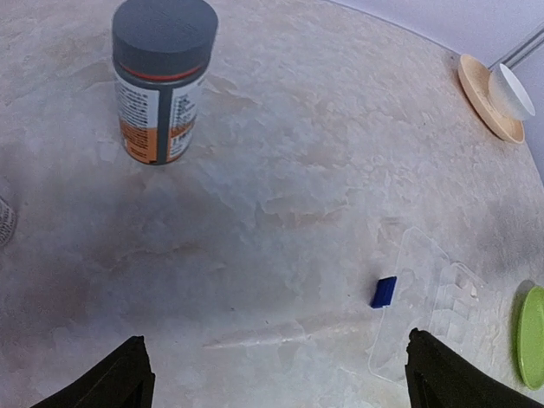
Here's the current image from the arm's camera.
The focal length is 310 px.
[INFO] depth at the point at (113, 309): 0.16m
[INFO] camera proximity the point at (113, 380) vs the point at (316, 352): the point at (113, 380)
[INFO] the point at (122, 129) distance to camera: 0.17m
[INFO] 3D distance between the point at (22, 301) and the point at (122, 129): 0.13m
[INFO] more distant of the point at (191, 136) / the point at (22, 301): the point at (191, 136)
